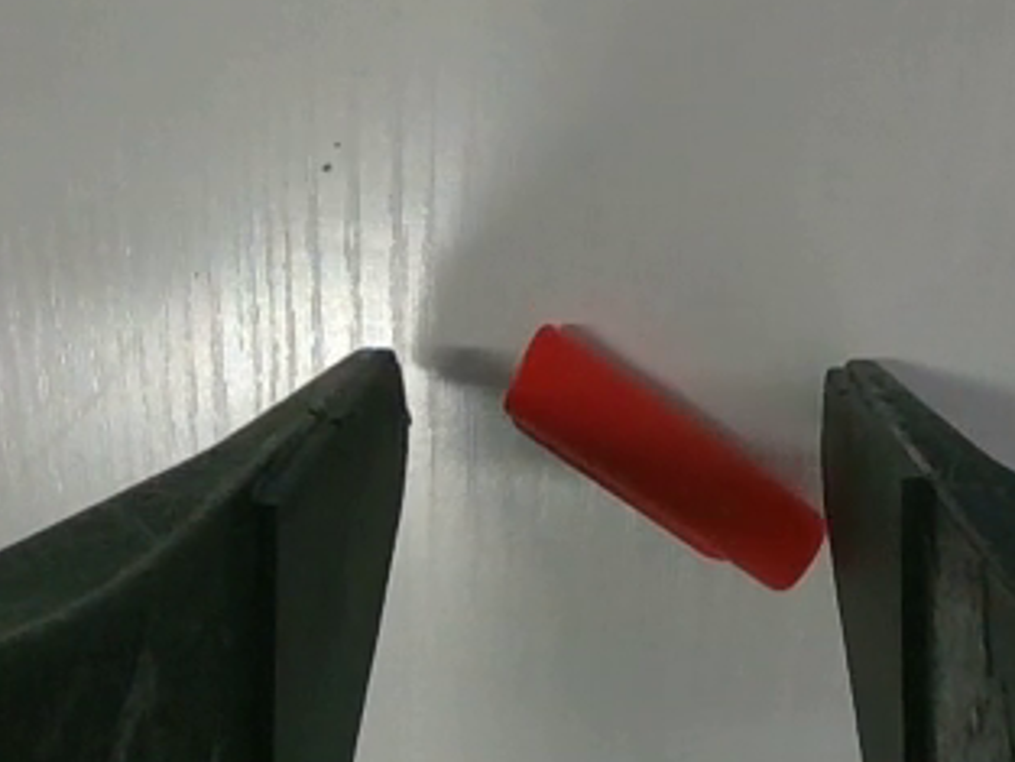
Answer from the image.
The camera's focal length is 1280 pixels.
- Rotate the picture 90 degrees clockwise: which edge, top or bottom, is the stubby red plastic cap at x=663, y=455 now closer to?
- bottom
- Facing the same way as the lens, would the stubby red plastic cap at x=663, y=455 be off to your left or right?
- right
